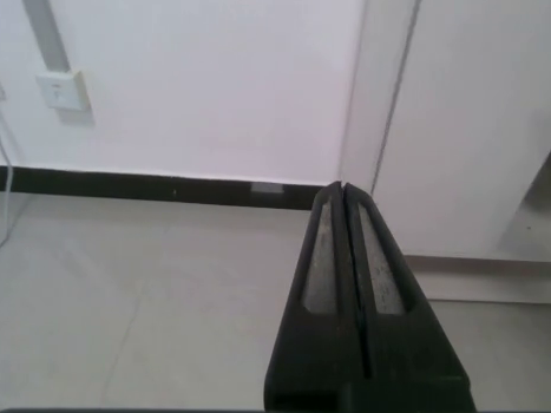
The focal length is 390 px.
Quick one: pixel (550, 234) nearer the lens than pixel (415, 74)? No
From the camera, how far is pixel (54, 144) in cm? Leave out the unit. 93.5
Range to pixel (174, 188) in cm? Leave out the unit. 97.9
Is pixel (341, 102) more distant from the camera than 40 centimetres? Yes
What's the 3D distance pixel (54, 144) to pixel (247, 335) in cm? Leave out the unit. 62.8
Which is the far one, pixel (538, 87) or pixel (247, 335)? pixel (247, 335)
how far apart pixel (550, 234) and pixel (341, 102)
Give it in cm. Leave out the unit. 53.4
